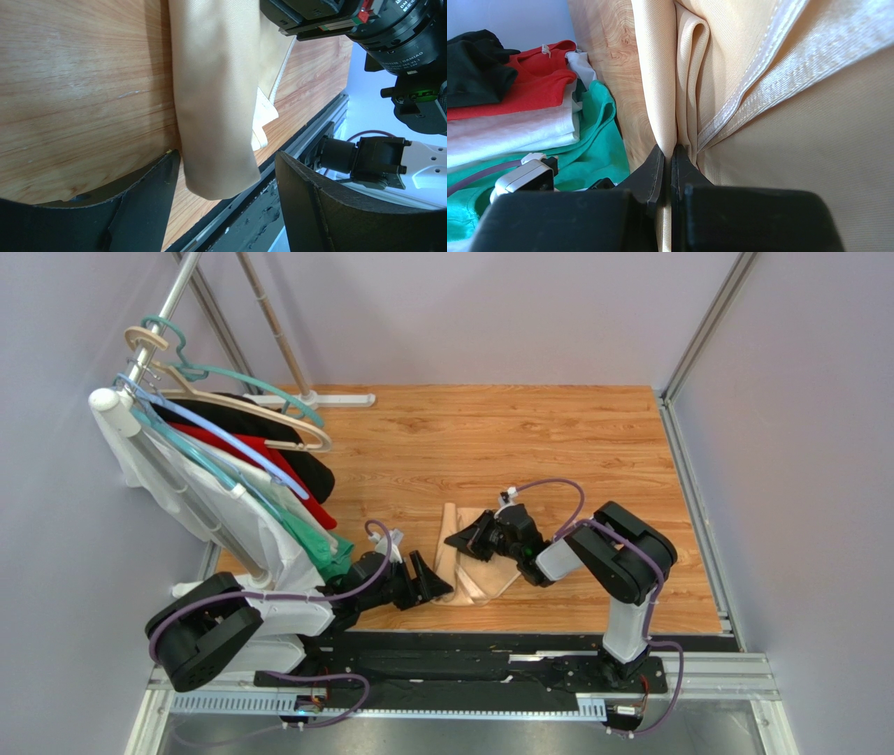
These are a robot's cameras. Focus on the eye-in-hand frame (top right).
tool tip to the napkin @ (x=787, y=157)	0.077 metres
